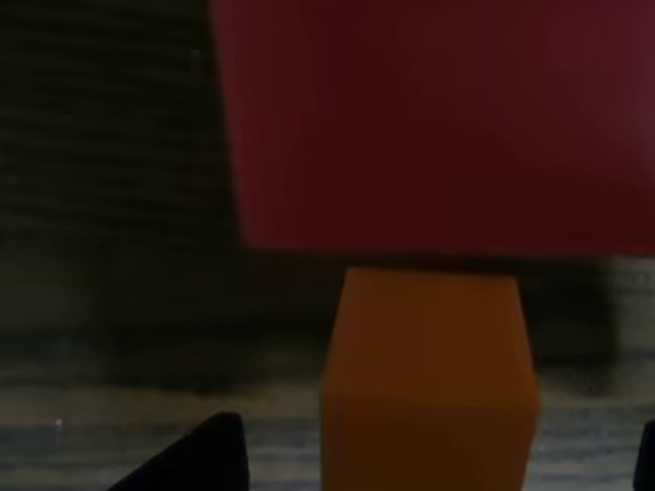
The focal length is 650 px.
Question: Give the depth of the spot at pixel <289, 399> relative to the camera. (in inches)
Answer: 4.4 in

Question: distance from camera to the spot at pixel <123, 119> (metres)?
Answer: 0.091 m

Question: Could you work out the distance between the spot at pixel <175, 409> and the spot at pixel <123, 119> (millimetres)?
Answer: 51 mm

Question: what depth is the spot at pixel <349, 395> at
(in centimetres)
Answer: 7.2 cm

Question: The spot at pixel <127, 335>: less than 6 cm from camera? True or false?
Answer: False

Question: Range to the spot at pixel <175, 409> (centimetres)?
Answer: 11.6 cm

